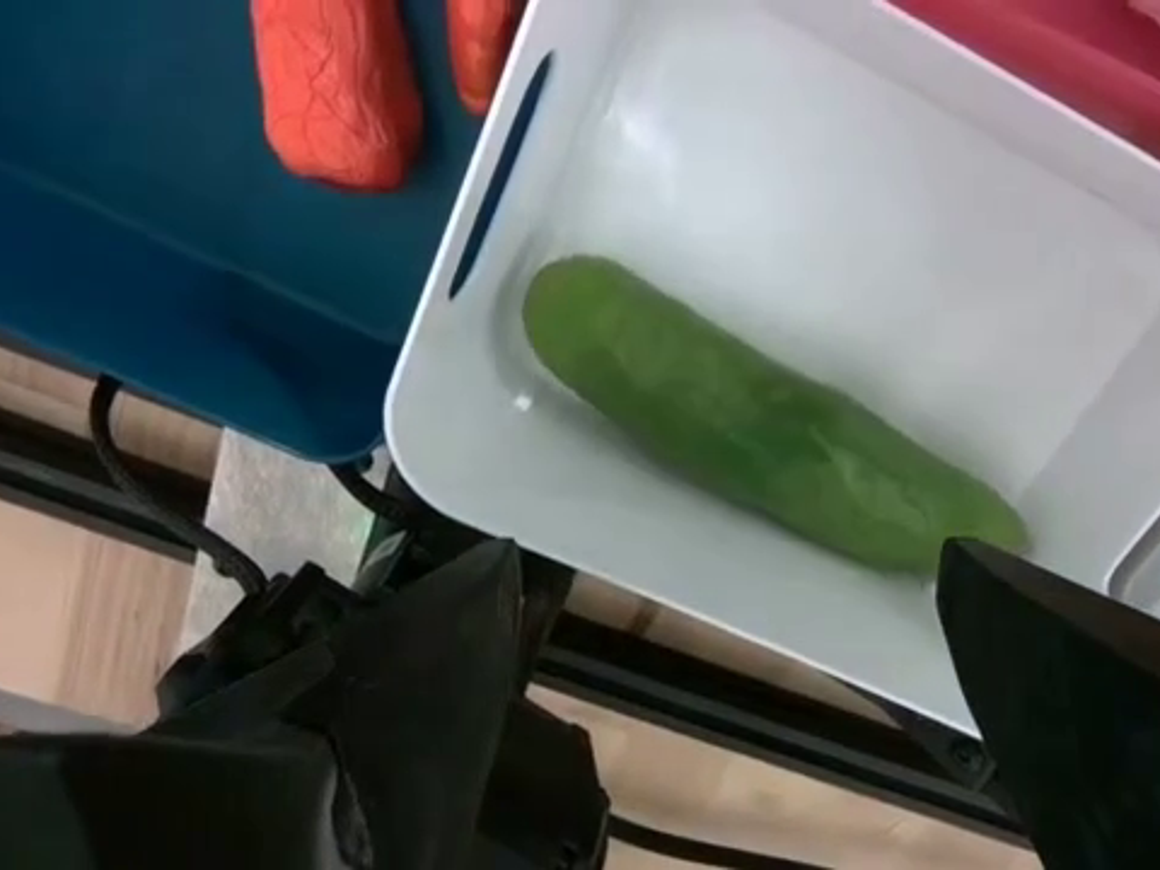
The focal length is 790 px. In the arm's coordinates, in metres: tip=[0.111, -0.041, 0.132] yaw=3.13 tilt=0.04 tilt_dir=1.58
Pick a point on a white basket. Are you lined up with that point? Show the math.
White basket: at (781, 148)
Where the gripper would land: (696, 359)
Gap right in the picture ≈ 0.024 m
Gap up in the picture ≈ 0.053 m
Picture right, in the arm's axes = (cos(yaw), sin(yaw)) = (cos(3.13), sin(3.13)) = (-1.000, 0.012)
Picture up, in the arm's axes = (-sin(yaw), cos(yaw)) = (-0.012, -1.000)
Move = gap right * picture right + gap up * picture up = 0.024 * (-1.000, 0.012) + 0.053 * (-0.012, -1.000) = (-0.025, -0.053) m
Goal = tip + move = (0.111, -0.041) + (-0.025, -0.053) = (0.086, -0.094) m
Distance to move = sqrt((-0.025)^2 + (-0.053)^2) = 0.059 m
Lined up (within 0.02 m)? 0.059 >= 0.02, so no
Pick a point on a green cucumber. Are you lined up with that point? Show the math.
Green cucumber: at (760, 433)
Where the gripper would land: (696, 359)
Gap right in the picture ≈ 0.017 m
Gap up in the picture ≈ -0.019 m
Picture right, in the arm's axes = (cos(yaw), sin(yaw)) = (cos(3.13), sin(3.13)) = (-1.000, 0.012)
Picture up, in the arm's axes = (-sin(yaw), cos(yaw)) = (-0.012, -1.000)
Move = gap right * picture right + gap up * picture up = 0.017 * (-1.000, 0.012) + (-0.019) * (-0.012, -1.000) = (-0.017, 0.019) m
Goal = tip + move = (0.111, -0.041) + (-0.017, 0.019) = (0.094, -0.022) m
Distance to move = sqrt((-0.017)^2 + 0.019^2) = 0.025 m
Lined up (within 0.02 m)? 0.025 >= 0.02, so no
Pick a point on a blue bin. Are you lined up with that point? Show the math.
Blue bin: at (100, 218)
Where the gripper would land: (696, 359)
Gap right in the picture ≈ -0.172 m
Gap up in the picture ≈ 0.036 m
Picture right, in the arm's axes = (cos(yaw), sin(yaw)) = (cos(3.13), sin(3.13)) = (-1.000, 0.012)
Picture up, in the arm's axes = (-sin(yaw), cos(yaw)) = (-0.012, -1.000)
Move = gap right * picture right + gap up * picture up = -0.172 * (-1.000, 0.012) + 0.036 * (-0.012, -1.000) = (0.172, -0.038) m
Goal = tip + move = (0.111, -0.041) + (0.172, -0.038) = (0.283, -0.079) m
Distance to move = sqrt(0.172^2 + (-0.038)^2) = 0.176 m
Lined up (within 0.02 m)? 0.176 >= 0.02, so no
